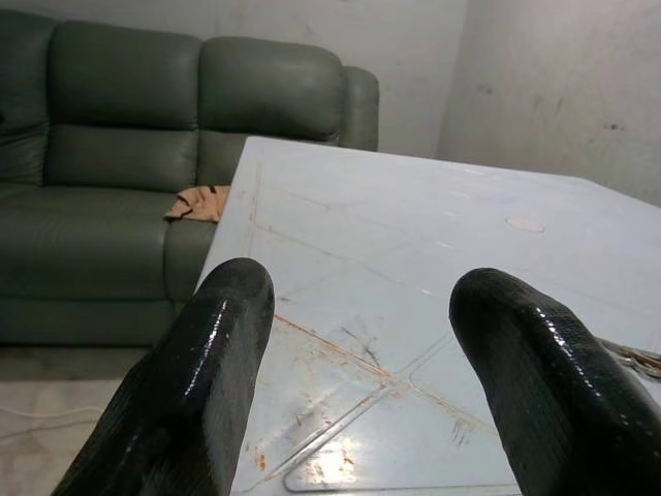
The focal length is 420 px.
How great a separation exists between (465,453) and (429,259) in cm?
23.2

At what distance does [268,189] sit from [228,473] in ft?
1.66

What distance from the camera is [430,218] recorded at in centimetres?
54.1

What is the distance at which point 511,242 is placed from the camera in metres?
0.50

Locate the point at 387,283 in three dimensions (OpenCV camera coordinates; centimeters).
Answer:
(4.7, 3.1, 36.4)

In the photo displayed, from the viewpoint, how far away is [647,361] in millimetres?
300

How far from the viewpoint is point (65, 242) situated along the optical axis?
1004mm

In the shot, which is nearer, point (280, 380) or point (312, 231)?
point (280, 380)

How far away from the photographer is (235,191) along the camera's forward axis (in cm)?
53.8

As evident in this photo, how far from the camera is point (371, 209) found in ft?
1.79

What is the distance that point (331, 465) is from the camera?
0.19 m

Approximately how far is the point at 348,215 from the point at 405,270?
0.14 metres

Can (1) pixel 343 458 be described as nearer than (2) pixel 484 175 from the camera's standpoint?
Yes

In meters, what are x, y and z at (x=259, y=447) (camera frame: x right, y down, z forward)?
(-0.035, 0.094, 0.197)

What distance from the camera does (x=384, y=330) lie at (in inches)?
11.74

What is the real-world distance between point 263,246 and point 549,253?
327 mm

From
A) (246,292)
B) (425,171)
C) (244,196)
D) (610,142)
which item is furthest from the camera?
(610,142)

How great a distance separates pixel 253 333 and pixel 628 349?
0.33 m

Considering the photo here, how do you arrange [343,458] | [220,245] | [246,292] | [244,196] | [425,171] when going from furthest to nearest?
1. [425,171]
2. [244,196]
3. [220,245]
4. [343,458]
5. [246,292]

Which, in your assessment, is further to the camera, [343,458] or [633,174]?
[633,174]

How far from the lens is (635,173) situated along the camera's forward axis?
0.94 metres

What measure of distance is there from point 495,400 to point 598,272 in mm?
443

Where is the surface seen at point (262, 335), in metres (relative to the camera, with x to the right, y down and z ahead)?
(-0.016, 0.020, 0.095)
